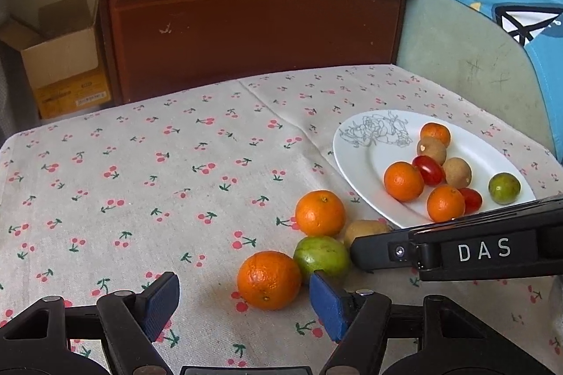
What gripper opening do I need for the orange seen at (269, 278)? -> 3.2cm
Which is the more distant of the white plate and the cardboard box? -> the cardboard box
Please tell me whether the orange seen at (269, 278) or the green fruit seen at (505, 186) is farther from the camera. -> the green fruit
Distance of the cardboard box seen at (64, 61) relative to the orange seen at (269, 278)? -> 46.0cm
